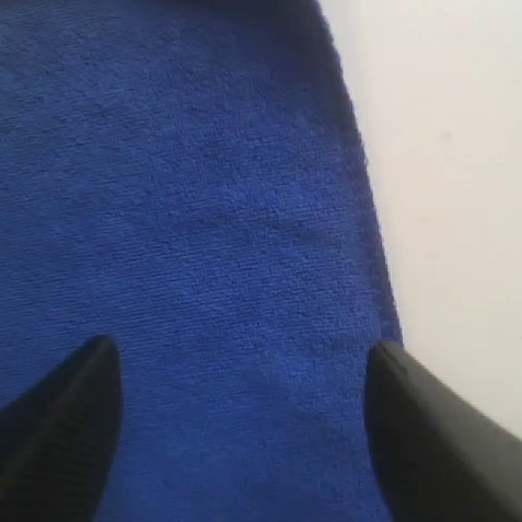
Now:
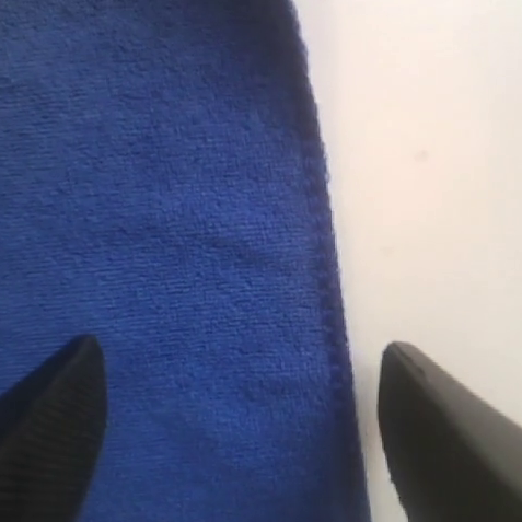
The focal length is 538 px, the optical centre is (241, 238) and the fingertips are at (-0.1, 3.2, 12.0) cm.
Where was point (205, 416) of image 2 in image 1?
[278, 370]
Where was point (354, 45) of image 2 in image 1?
[379, 49]
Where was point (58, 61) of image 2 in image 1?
[139, 87]
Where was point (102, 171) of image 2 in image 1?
[179, 173]
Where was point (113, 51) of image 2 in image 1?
[181, 74]
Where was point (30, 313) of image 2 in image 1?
[131, 293]
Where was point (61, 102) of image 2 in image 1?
[144, 120]
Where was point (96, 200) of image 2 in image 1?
[177, 197]
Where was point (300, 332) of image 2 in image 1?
[353, 295]
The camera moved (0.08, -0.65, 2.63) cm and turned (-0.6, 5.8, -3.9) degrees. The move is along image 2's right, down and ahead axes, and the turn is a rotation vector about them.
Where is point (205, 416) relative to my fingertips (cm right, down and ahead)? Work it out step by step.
Same point in image 1: (278, 370)
Lens distortion: small
Without the rotation = (278, 370) rotated by (0.6, -5.8, 3.9) degrees = (215, 364)
Disparity in y = 364 - 416 = -52 px
Pixels from centre = 364 - 238 = 126 px
Depth = (focal length · move down - pixels from centre · move ahead) / disparity = (538 · (-0.65) - 126 · 2.63) / (-52) = (-349.7 - 331.38) / (-52) = -681.08 / (-52) = 13.1 cm
Right of the camera = (x - centre x) · depth / focal length = (205 - 241) · 13.1 / 538 = -0.9 cm
Down from the camera = (y - centre y) · depth / focal length = (416 - 238) · 13.1 / 538 = 4.3 cm
From the fingertips = (right, down, depth) - fingertips = (-0.9, 4.3, 13.1) - (-0.1, 3.2, 12.0) = (-0.8, 1.1, 1.1) cm
Between the fingers? maybe
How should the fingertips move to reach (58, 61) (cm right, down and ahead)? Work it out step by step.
Same point in image 1: (139, 87)
Lens distortion: small
Without the rotation = (139, 87) rotated by (0.6, -5.8, 3.9) degrees = (92, 69)
Disparity in x = 92 - 58 = 34 px
Pixels from centre = 92 - 241 = -149 px
Depth = (focal length · move right - pixels from centre · move ahead) / disparity = (538 · 0.08 - (-149) · 2.63) / 34 = (43.04 - (-391.87)) / 34 = 434.91 / 34 = 12.8 cm
Right of the camera = (x - centre x) · depth / focal length = (58 - 241) · 12.8 / 538 = -4.4 cm
Down from the camera = (y - centre y) · depth / focal length = (61 - 238) · 12.8 / 538 = -4.2 cm
From the fingertips = (right, down, depth) - fingertips = (-4.4, -4.2, 12.8) - (-0.1, 3.2, 12.0) = (-4.3, -7.4, 0.8) cm
Between the fingers? no
